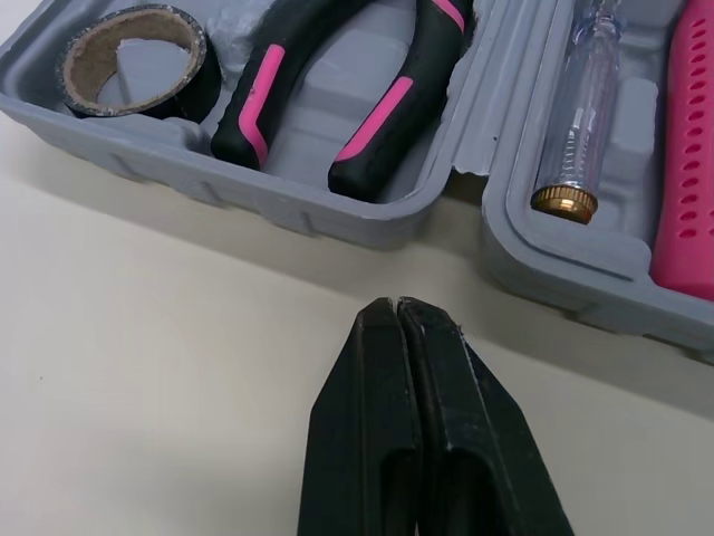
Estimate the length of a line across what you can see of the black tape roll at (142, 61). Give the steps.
Actual span ≈ 4.1 cm
Opposite edges: (60, 57), (219, 65)
Span in pixels = √((219 - 60)² + (65 - 57)²) = 159 px
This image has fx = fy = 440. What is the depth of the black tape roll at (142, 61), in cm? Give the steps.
Depth = focal length × actual span / span in pixels = 440 × 4.1 / 159 = 11.3 cm
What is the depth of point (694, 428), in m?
0.090
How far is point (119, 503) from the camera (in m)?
0.085
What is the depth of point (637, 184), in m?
0.105
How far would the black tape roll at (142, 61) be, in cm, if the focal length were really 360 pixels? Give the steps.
Depth = focal length × actual span / span in pixels = 360 × 4.1 / 159 = 9.3 cm
